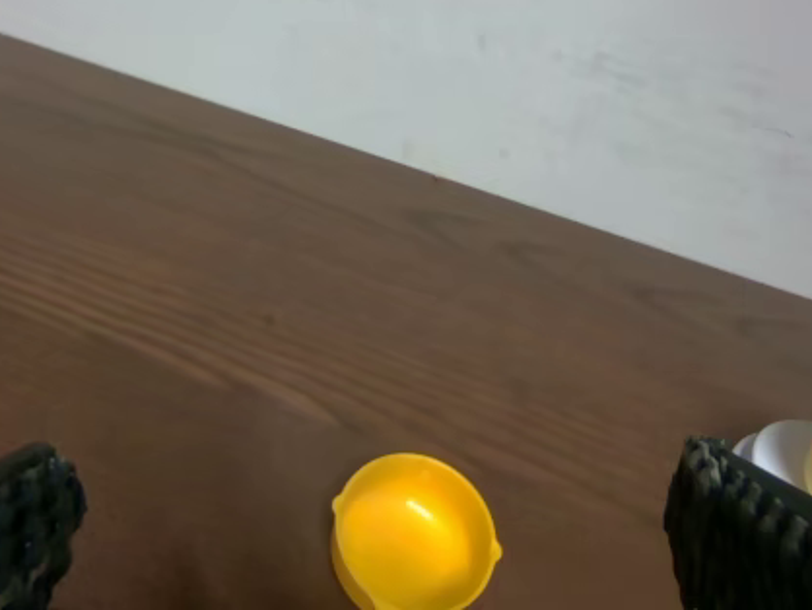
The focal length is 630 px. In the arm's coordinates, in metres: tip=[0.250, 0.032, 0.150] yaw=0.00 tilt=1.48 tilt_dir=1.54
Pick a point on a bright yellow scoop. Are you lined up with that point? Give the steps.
Bright yellow scoop: at (416, 548)
Going straight down, the gripper lands: below the image
Gap right in the image ≈ 0.059 m
Gap up in the image ≈ 0.098 m
Image right, in the arm's axes = (cos(yaw), sin(yaw)) = (cos(0.00), sin(0.00)) = (1.000, 0.000)
Image up, in the arm's axes = (-sin(yaw), cos(yaw)) = (0.000, 1.000)
Move = gap right × image right + gap up × image up = 0.059 × (1.000, 0.000) + 0.098 × (0.000, 1.000) = (0.059, 0.098) m
Target = tip + move = (0.250, 0.032) + (0.059, 0.098) = (0.309, 0.130) m
Length of the move = √(0.059² + 0.098²) = 0.114 m
Lined up (within 0.02 m)? 0.114 ≥ 0.02, so no
